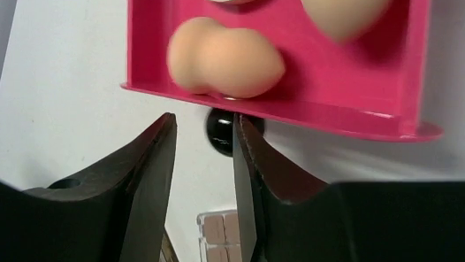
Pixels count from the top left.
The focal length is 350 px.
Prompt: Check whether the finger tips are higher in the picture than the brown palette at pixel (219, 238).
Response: yes

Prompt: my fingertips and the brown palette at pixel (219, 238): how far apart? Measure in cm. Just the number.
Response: 12.5

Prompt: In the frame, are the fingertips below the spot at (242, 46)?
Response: yes

